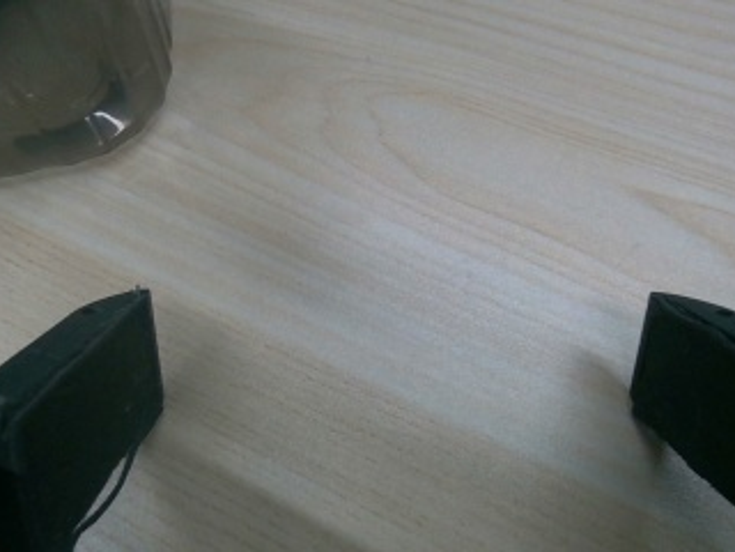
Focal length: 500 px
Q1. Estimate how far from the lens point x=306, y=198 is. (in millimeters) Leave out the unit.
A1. 119

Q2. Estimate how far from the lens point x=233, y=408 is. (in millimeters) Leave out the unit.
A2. 95

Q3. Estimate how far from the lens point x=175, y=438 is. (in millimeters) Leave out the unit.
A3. 92

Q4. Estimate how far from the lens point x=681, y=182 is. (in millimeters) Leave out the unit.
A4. 124

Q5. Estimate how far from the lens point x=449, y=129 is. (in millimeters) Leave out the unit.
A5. 130

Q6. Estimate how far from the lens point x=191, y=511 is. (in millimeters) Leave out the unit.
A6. 87

